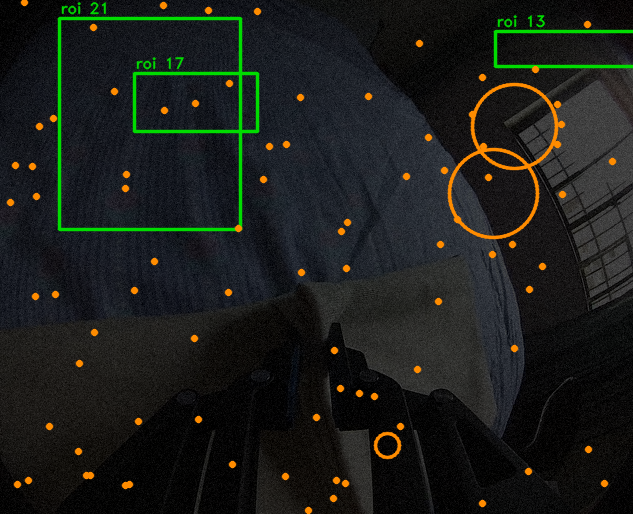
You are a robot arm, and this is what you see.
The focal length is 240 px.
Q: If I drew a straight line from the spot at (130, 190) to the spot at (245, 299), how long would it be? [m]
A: 0.107 m.
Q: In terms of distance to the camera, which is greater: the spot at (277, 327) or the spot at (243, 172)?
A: The spot at (243, 172).
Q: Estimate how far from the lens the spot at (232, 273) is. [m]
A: 0.142 m.
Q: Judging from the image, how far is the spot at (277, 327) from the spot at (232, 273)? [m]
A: 0.047 m.
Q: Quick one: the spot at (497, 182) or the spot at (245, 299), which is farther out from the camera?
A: The spot at (497, 182).
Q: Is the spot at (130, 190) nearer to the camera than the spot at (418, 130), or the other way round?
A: The spot at (130, 190).
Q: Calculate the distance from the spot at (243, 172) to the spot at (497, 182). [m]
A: 1.766 m.
